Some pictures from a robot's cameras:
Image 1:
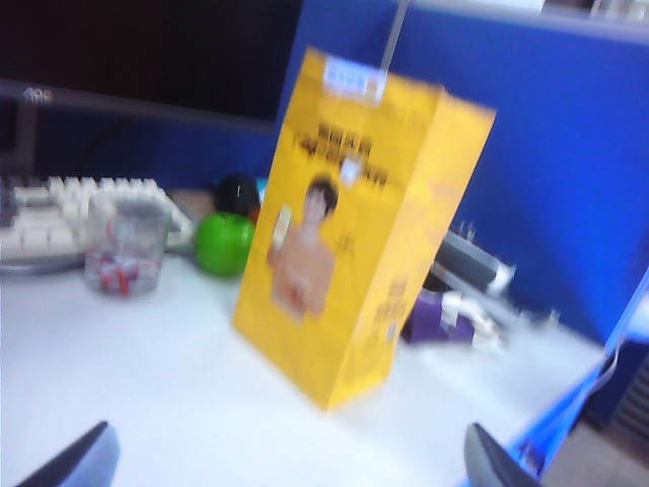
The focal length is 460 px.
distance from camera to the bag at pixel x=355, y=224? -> 37.4 cm.
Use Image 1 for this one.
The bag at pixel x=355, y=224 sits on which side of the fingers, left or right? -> Right.
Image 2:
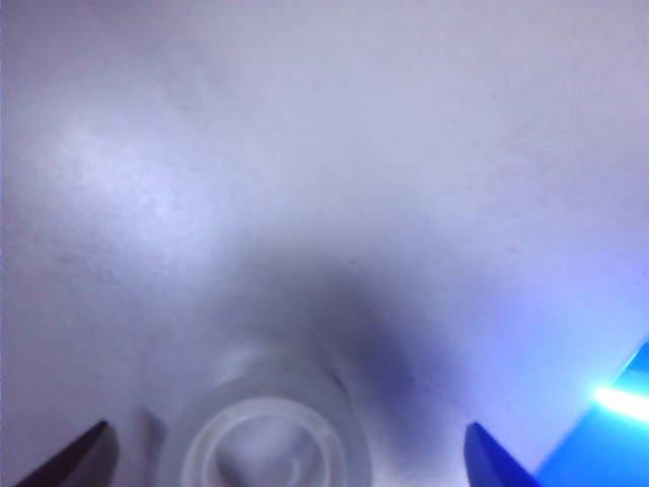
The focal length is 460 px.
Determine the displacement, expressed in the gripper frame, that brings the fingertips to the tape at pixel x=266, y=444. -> Left by 0.8 cm / down by 2.2 cm / forward by 1.4 cm.
